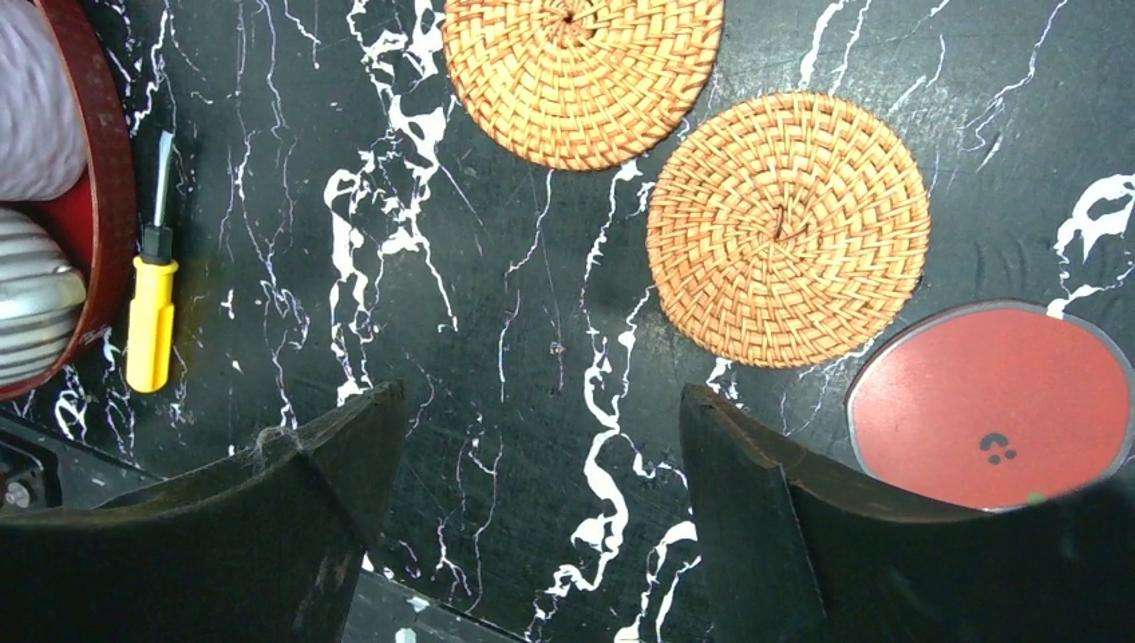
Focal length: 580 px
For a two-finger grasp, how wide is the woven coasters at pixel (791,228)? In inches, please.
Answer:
Looks like 3.8 inches.
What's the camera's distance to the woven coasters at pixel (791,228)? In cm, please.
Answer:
About 20.8 centimeters from the camera.
